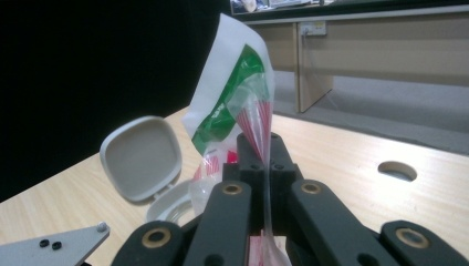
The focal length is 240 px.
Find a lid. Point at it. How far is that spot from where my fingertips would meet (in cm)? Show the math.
Where the fingertips would meet: pixel (253, 146), depth: about 11.2 cm
Lid: pixel (141, 151), depth: about 23.3 cm
Forward = object depth - fingertip depth = 23.3 - 11.2 = 12.1 cm
Right of the fingertips: about -9.9 cm
Down from the fingertips: about 1.1 cm
Distance = sqrt(forward^2 + right^2 + down^2) = sqrt(12.1^2 + (-9.9)^2 + 1.1^2) = 15.7 cm
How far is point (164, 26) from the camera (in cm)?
103.7
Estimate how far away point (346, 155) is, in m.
0.41
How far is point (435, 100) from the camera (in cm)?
161.7
